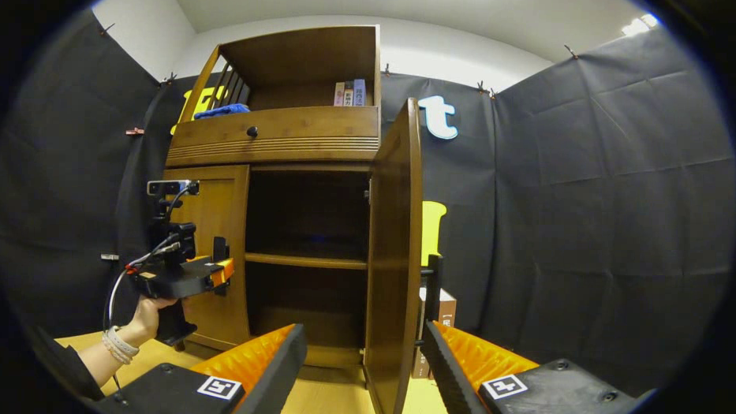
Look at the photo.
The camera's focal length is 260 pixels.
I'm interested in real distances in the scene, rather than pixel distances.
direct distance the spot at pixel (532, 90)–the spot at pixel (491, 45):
140.1 cm.
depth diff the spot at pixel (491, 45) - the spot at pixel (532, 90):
79.9 cm.
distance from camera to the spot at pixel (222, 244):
46.0 cm.
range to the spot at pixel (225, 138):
52.2 cm.
